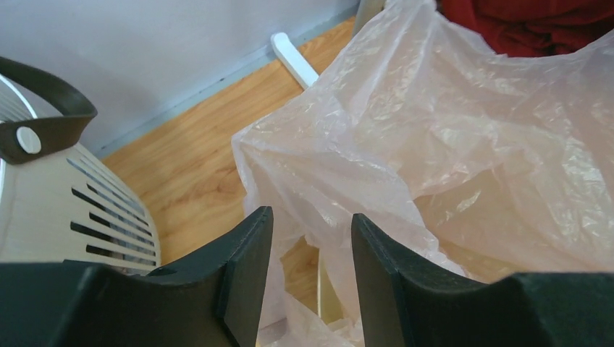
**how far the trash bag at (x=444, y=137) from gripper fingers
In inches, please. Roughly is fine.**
5 inches

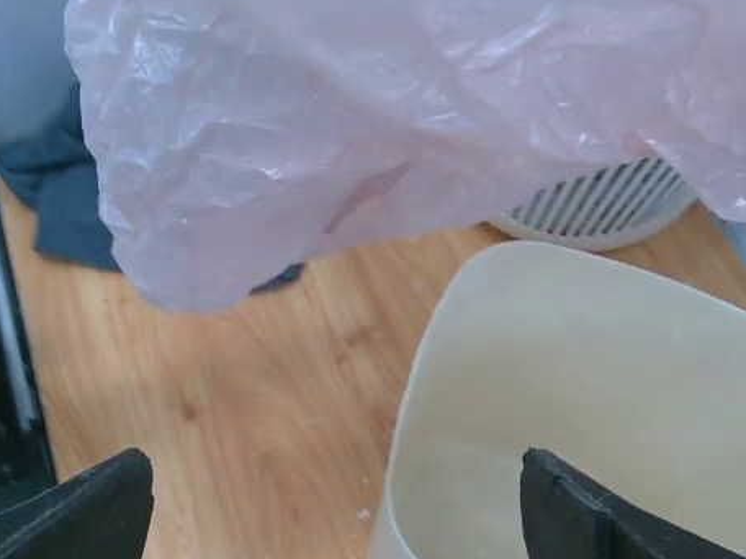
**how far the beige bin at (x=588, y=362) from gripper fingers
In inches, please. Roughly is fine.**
14 inches

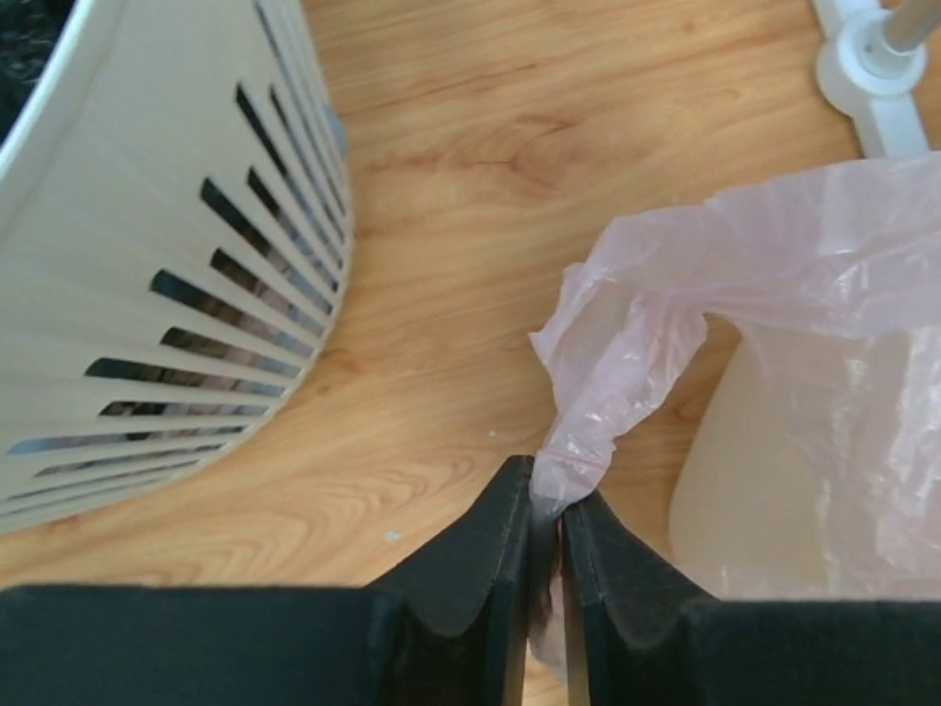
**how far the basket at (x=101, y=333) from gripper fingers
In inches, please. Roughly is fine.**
5 inches

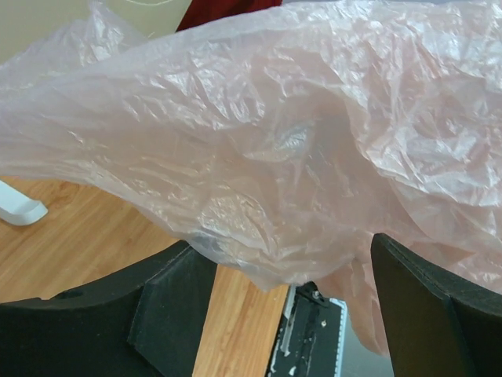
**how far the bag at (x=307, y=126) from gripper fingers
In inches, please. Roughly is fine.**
2 inches

